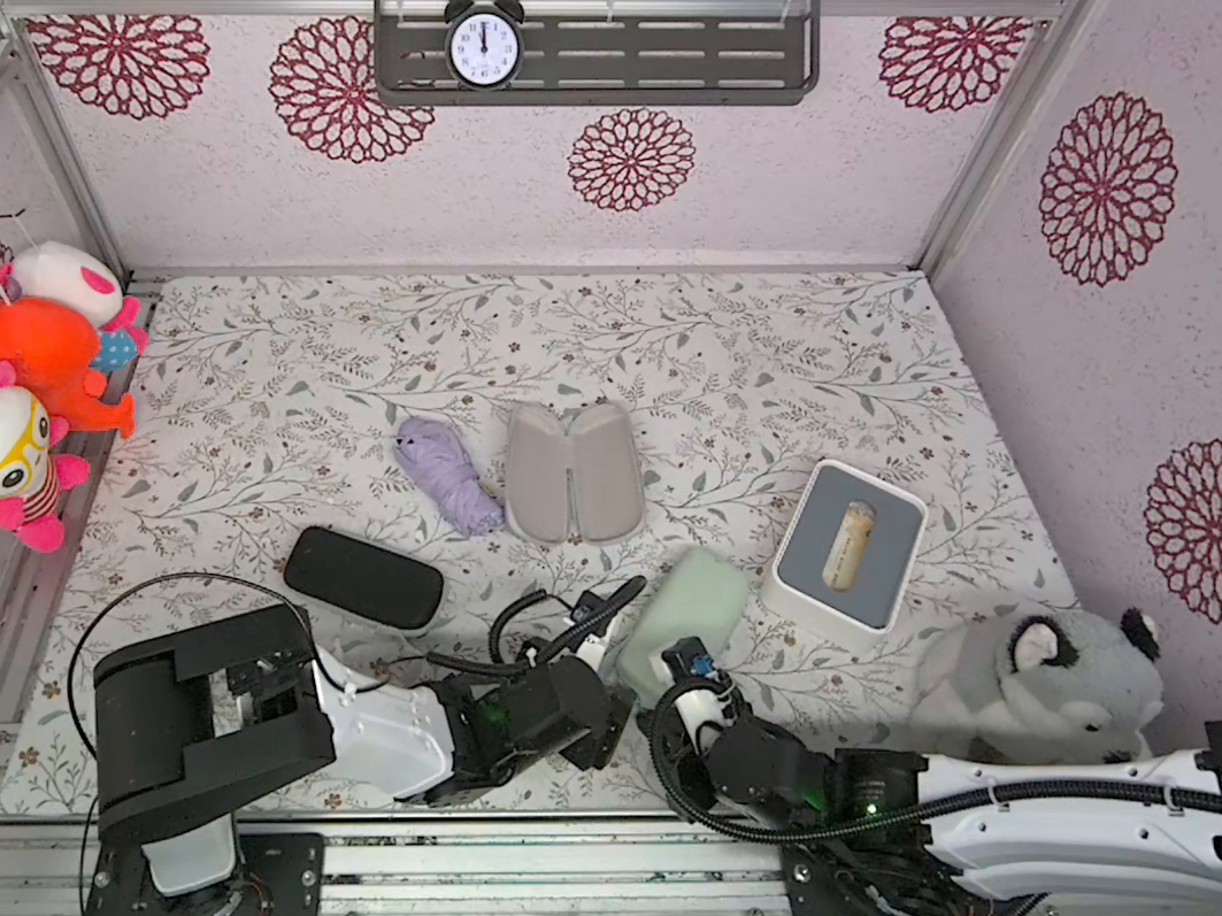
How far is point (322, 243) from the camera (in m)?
1.248
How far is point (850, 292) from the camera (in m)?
1.227
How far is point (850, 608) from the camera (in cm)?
86.6
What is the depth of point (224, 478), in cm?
102.3
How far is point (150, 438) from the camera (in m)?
1.061
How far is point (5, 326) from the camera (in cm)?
90.8
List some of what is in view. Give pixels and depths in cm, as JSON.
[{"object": "black alarm clock", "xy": [485, 47], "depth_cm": 91.9}, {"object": "white rimmed grey tray", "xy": [846, 551], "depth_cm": 94.2}, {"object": "orange plush whale", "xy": [47, 347], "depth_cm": 89.7}, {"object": "beige roll in tray", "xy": [842, 564], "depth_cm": 92.9}, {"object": "white pink plush doll", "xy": [56, 272], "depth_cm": 95.5}]
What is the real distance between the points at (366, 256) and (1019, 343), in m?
0.889
